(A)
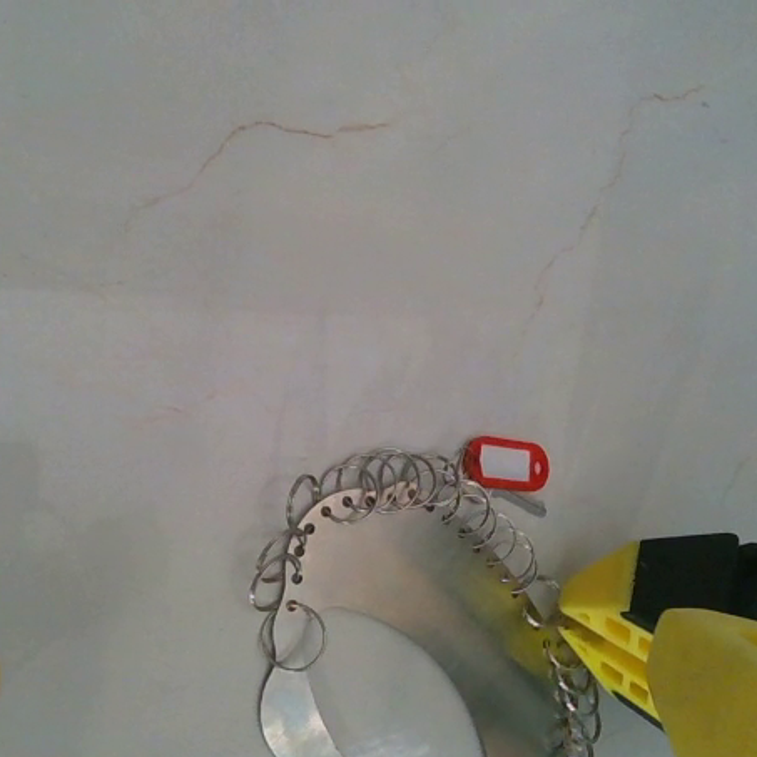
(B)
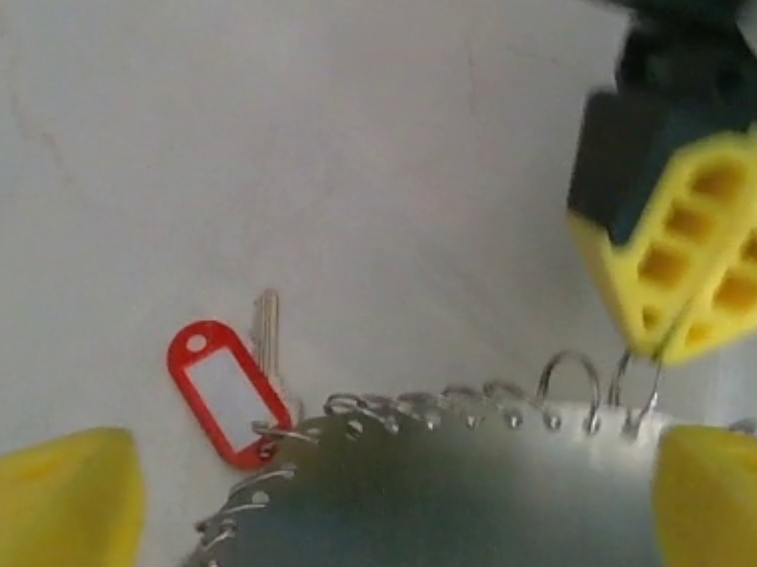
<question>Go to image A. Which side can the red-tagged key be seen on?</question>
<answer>right</answer>
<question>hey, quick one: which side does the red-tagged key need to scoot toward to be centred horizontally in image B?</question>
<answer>right</answer>
